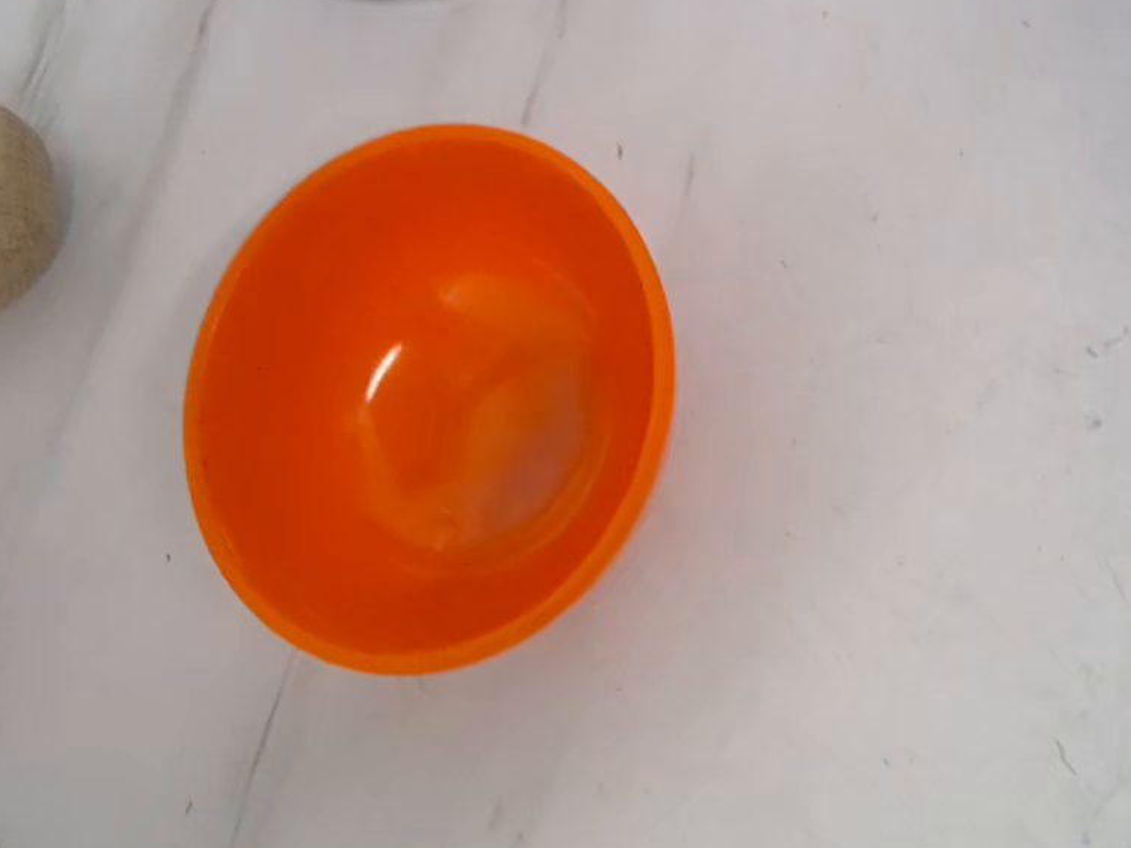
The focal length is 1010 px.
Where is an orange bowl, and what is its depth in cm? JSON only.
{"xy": [428, 392], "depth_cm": 25.5}
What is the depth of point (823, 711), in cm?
23.0
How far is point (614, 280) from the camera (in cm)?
21.5
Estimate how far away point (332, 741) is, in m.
0.253
